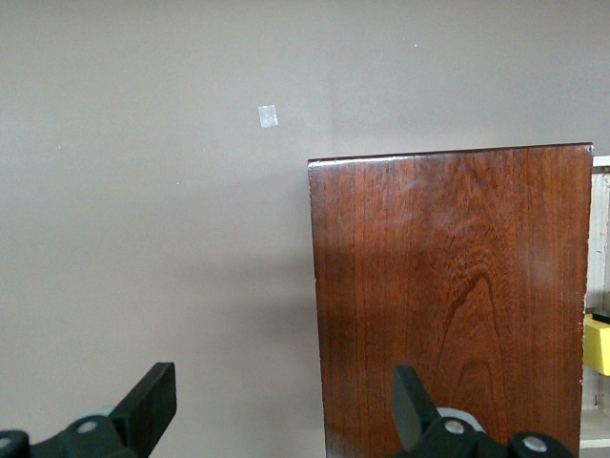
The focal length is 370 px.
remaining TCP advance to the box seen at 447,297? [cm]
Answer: 18.6 cm
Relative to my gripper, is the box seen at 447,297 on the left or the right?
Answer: right
